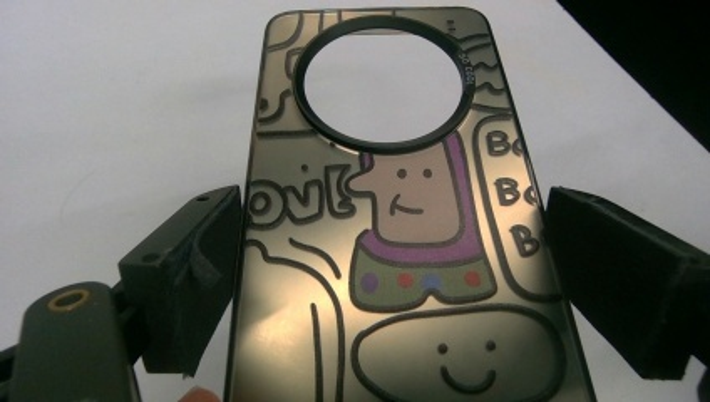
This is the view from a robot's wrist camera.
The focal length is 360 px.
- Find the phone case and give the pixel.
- 402,243
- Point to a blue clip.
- I can't answer that: there isn't a blue clip in the photo.
